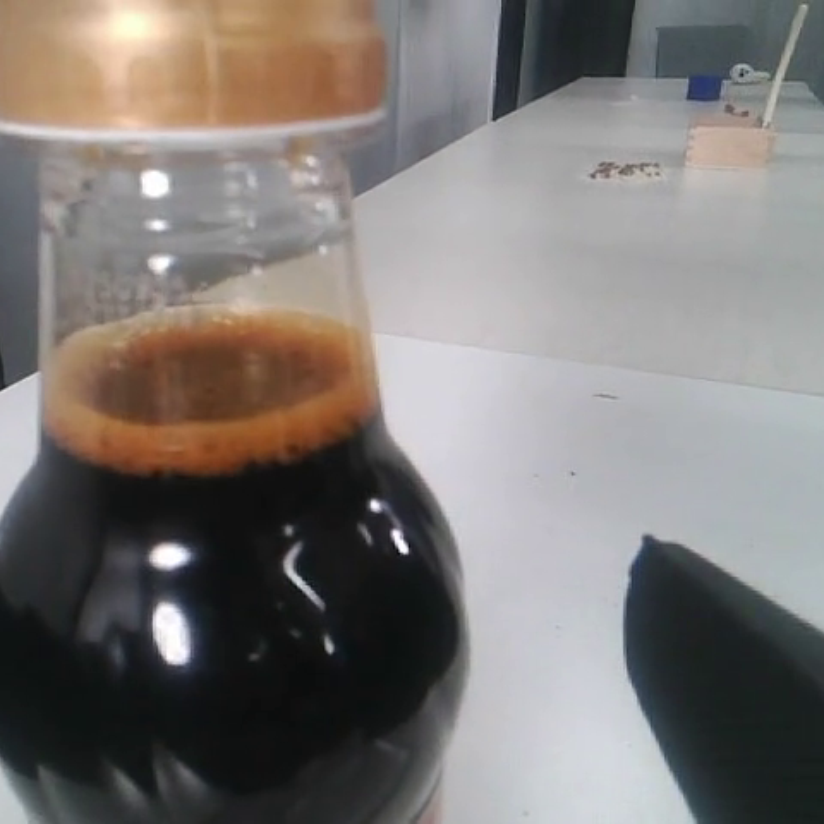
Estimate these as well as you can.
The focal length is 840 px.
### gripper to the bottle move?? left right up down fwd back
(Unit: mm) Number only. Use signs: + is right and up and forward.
[-10, +19, -23]

